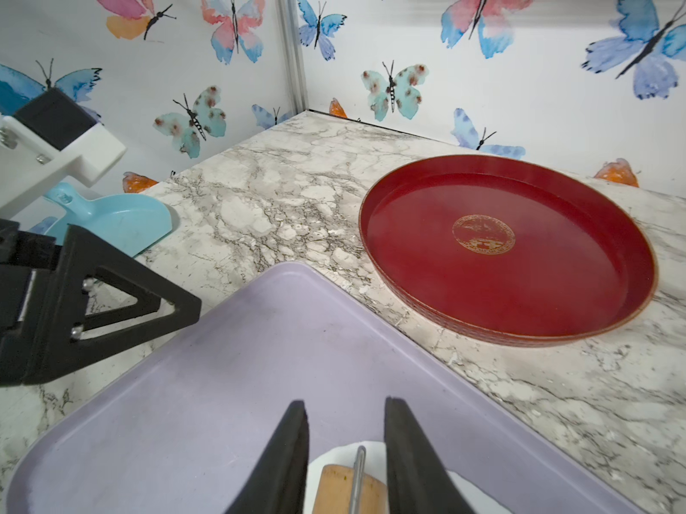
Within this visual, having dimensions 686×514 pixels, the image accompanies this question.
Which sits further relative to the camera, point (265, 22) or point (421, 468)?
point (265, 22)

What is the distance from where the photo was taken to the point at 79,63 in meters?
0.43

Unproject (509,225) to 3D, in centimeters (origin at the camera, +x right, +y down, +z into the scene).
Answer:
(20.8, -3.7, 36.2)

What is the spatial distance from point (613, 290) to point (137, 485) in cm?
43.4

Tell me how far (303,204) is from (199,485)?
323 mm

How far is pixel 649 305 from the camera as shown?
10.85 inches

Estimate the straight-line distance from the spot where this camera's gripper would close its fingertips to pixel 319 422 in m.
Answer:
0.14

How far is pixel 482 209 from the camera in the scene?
15.35 inches

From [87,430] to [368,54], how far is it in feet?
2.21

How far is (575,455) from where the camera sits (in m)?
0.20

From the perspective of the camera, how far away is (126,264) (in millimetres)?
148

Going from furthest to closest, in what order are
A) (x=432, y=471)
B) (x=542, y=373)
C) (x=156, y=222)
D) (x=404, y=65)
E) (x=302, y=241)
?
(x=404, y=65) > (x=156, y=222) > (x=302, y=241) > (x=542, y=373) > (x=432, y=471)

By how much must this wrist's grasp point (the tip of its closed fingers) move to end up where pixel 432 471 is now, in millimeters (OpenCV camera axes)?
(21, -5, -30)

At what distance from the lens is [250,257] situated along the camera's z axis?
1.167ft

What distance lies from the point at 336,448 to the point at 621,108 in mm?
535

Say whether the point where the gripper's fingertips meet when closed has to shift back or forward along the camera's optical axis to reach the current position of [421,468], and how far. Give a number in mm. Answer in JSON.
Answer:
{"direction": "back", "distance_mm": 30}

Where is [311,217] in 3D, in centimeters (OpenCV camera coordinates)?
(-4.5, -5.2, 40.4)

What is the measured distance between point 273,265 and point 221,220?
12.9 cm

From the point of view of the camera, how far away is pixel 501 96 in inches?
18.79

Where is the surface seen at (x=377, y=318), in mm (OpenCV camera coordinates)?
(32, 53, 266)

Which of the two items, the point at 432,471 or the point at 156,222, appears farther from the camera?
the point at 156,222

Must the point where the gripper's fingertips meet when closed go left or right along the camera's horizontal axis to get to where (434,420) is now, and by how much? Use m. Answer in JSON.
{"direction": "right", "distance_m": 0.068}

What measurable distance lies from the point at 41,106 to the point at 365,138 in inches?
19.27

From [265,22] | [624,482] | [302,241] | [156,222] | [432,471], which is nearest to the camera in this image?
[432,471]

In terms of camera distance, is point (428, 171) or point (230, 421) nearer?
point (230, 421)

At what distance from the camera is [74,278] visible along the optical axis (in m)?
0.13

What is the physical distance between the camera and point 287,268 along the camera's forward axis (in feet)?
1.08
